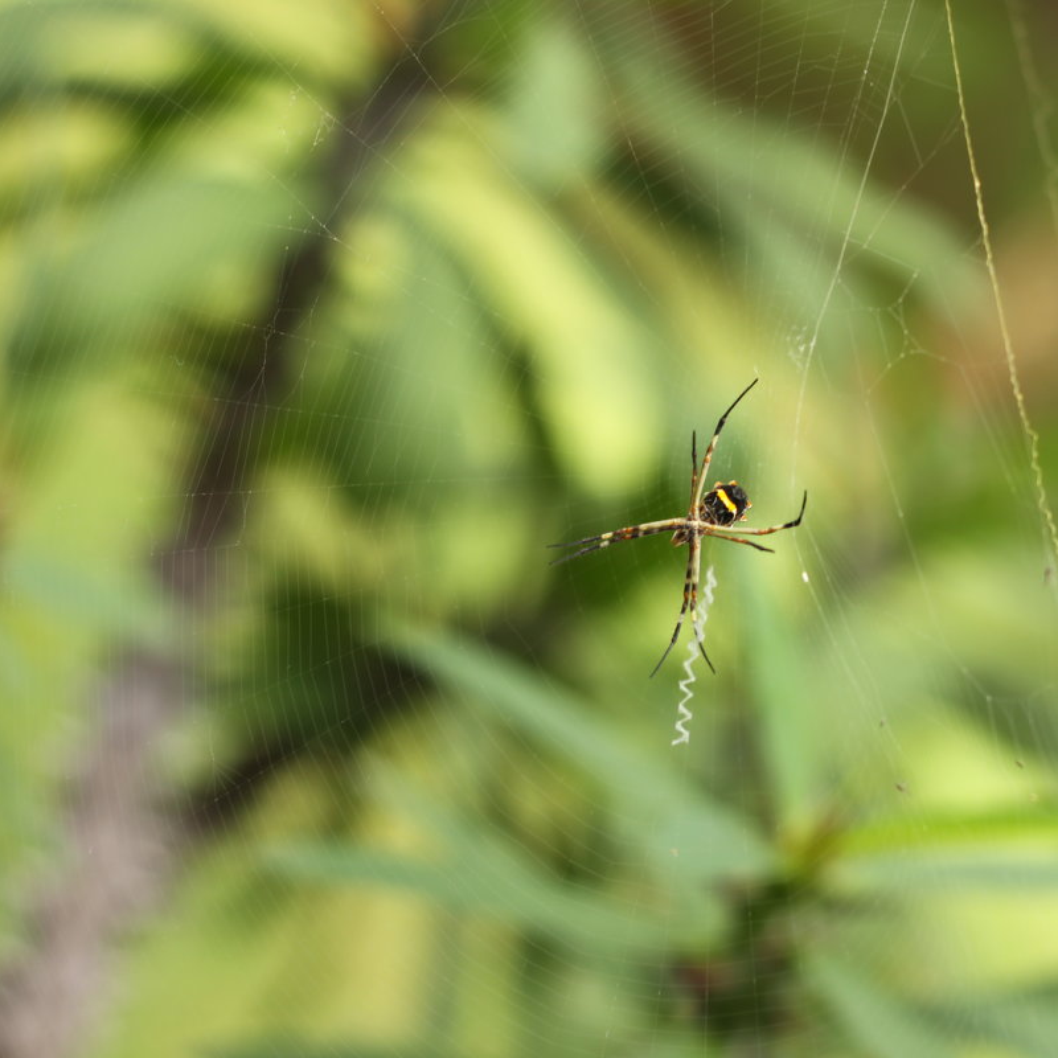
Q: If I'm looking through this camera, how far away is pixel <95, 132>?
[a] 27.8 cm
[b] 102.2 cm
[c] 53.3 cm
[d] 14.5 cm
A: a
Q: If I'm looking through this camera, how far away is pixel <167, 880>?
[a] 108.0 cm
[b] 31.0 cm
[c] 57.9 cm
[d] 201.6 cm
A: b
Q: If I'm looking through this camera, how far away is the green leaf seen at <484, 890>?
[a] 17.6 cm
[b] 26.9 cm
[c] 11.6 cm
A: b
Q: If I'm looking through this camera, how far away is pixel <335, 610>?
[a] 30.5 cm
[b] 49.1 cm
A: a
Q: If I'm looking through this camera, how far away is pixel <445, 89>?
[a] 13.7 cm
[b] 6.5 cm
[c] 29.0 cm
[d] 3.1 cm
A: c
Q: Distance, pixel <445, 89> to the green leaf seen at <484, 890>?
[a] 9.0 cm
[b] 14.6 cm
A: b
